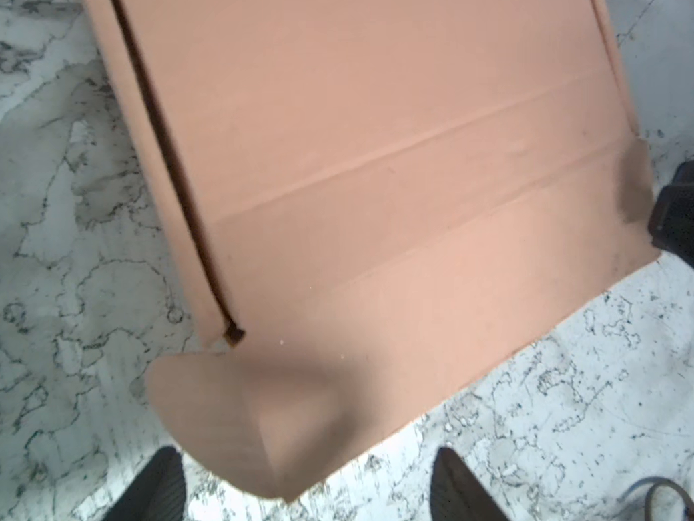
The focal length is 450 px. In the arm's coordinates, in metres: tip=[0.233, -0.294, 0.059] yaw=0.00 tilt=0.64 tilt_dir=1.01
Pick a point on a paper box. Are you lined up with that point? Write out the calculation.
Paper box: at (336, 49)
Where the gripper would land if lowered vertically: (299, 468)
Error right in the picture ≈ 0.010 m
Error up in the picture ≈ 0.087 m
Picture right, in the arm's axes = (cos(yaw), sin(yaw)) = (cos(0.00), sin(0.00)) = (1.000, 0.000)
Picture up, in the arm's axes = (-sin(yaw), cos(yaw)) = (0.000, 1.000)
Move = error right · picture right + error up · picture up = 0.010 · (1.000, 0.000) + 0.087 · (0.000, 1.000) = (0.010, 0.087) m
Target = tip + move = (0.233, -0.294) + (0.010, 0.087) = (0.243, -0.207) m
Distance to move = √(0.010² + 0.087²) = 0.088 m
Lined up (within 0.02 m)? 0.088 ≥ 0.02, so no
